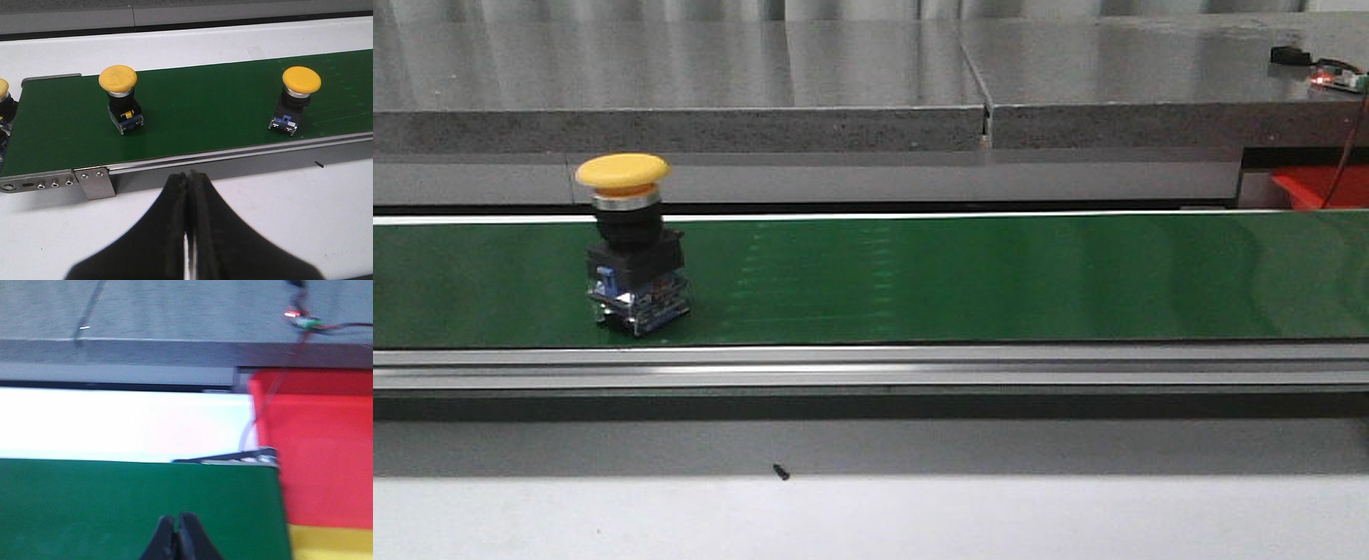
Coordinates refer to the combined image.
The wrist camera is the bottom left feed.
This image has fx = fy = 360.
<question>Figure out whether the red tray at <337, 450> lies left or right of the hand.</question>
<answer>right</answer>
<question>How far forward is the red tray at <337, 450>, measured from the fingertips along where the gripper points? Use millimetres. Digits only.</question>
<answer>337</answer>
